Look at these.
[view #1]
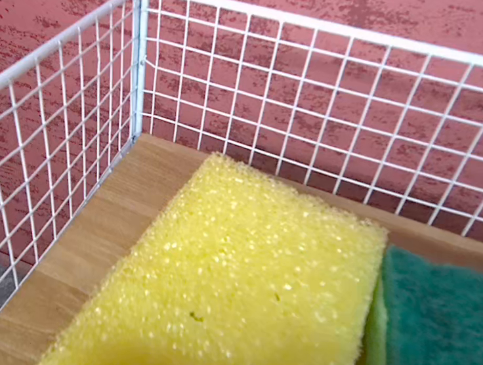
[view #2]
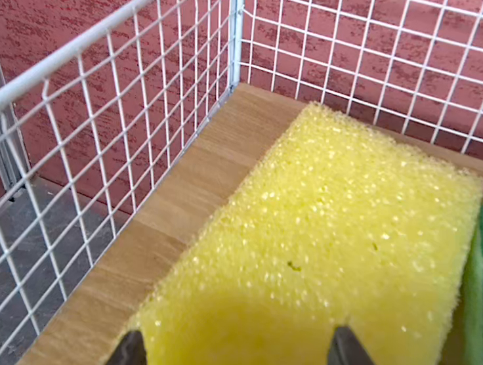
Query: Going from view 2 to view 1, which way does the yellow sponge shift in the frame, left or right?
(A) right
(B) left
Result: B
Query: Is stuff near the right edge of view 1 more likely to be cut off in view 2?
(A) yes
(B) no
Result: A
